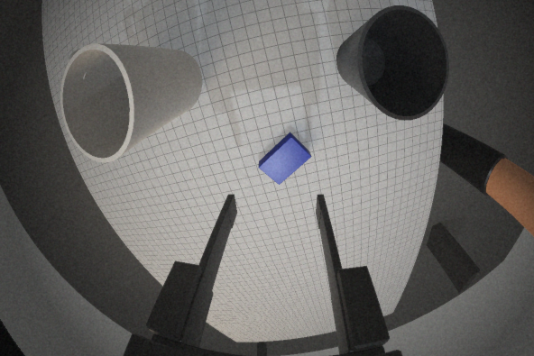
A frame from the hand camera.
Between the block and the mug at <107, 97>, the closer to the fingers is the block.
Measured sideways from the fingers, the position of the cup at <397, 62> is 11.4 cm to the right.
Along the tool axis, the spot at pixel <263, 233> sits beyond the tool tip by 6.9 cm.
